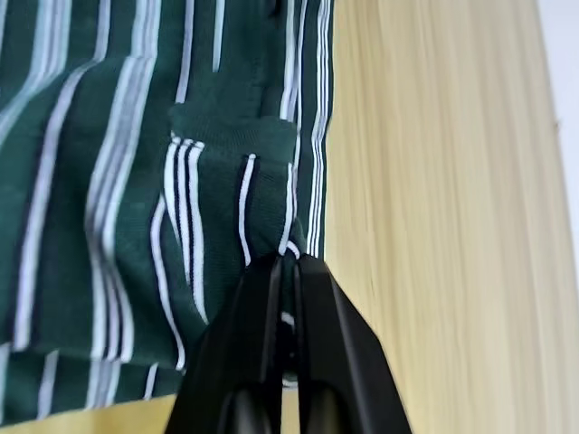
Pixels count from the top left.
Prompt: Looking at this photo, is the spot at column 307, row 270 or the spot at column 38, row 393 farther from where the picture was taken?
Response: the spot at column 38, row 393

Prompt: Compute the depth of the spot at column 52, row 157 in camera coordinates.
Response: 11.3 centimetres

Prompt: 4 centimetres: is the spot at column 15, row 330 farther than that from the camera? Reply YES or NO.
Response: YES

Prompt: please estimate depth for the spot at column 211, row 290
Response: 10.1 centimetres

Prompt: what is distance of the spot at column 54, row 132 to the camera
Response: 11.4 centimetres

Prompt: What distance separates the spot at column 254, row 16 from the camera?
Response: 14.3 centimetres

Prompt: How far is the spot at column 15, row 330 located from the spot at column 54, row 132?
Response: 7.9 centimetres

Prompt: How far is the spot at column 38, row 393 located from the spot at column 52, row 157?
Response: 9.1 centimetres

